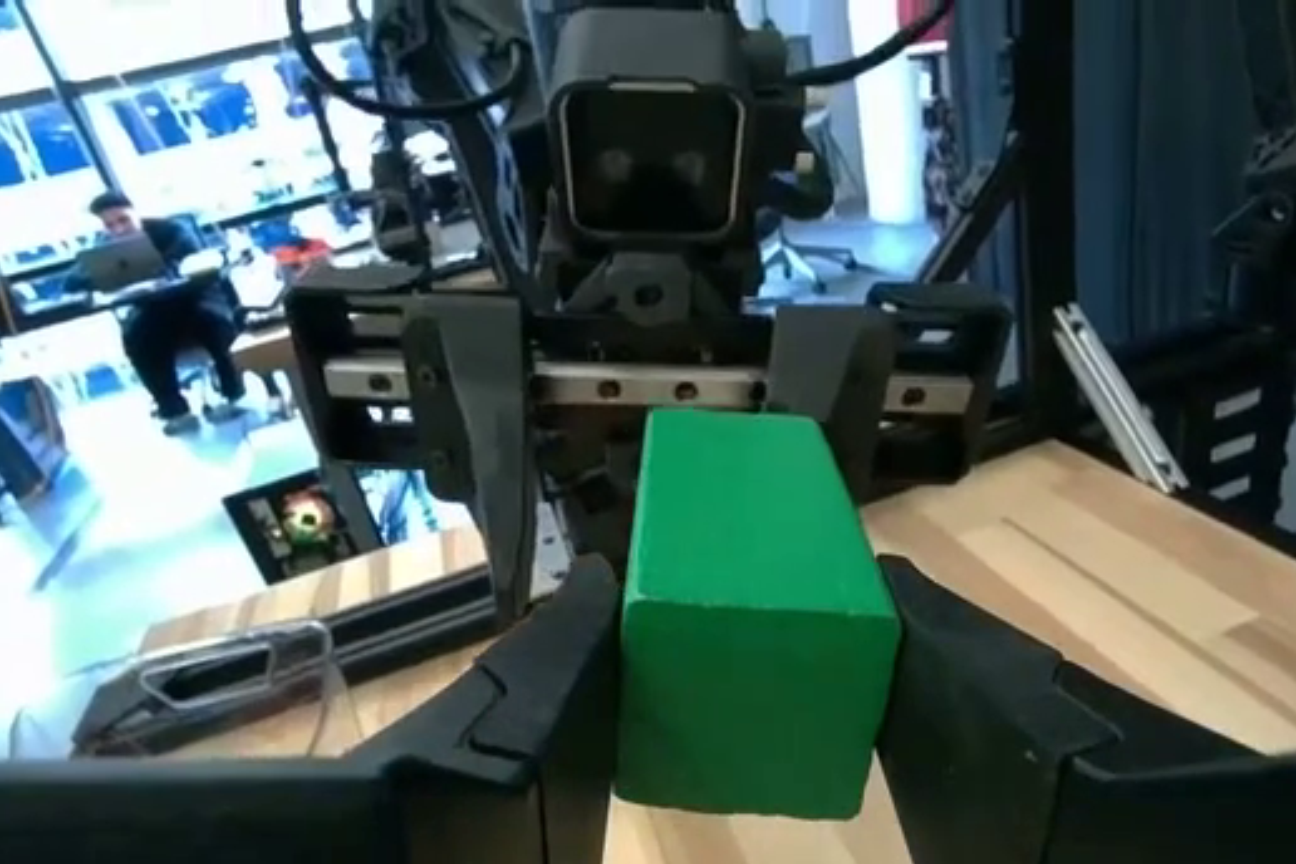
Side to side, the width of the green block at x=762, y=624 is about 0.03 m.
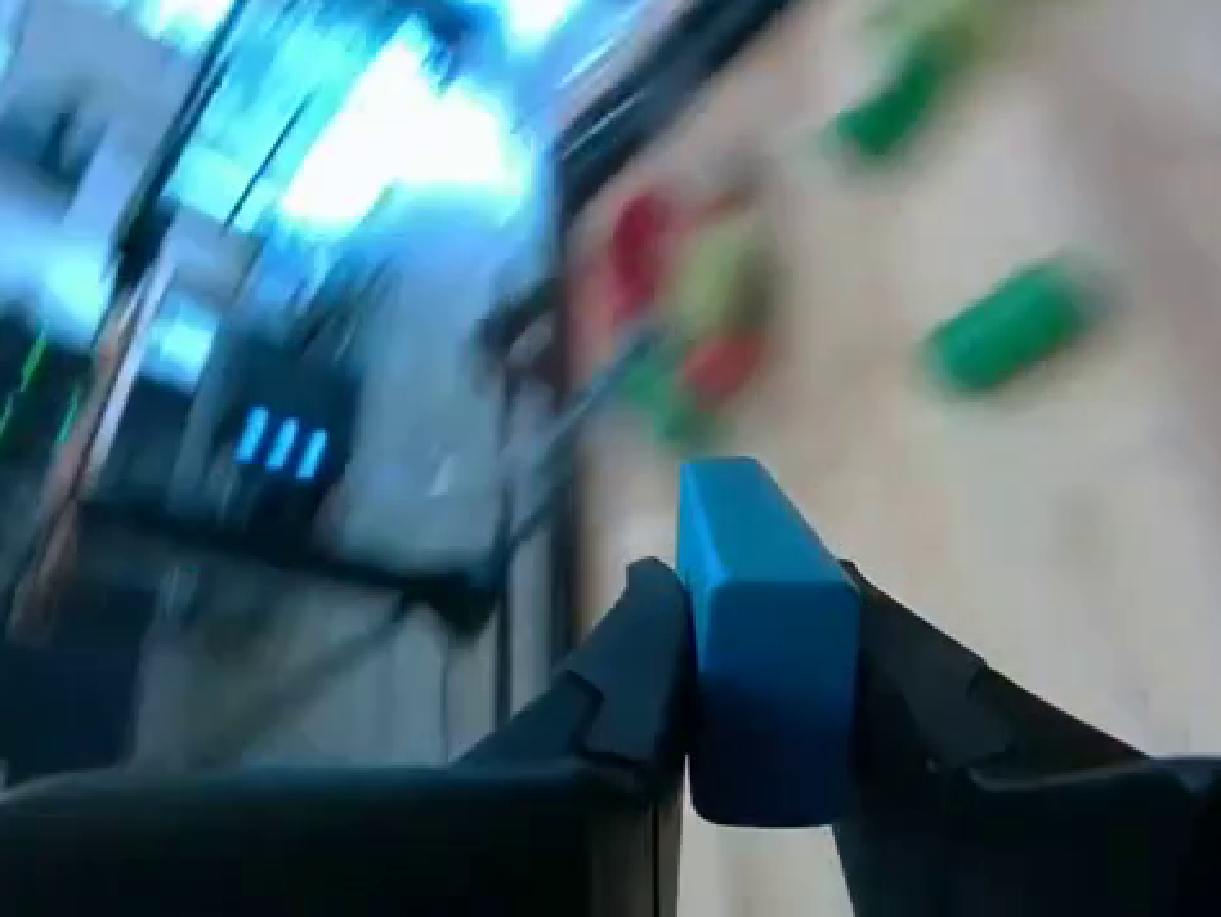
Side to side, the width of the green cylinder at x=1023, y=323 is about 0.03 m.
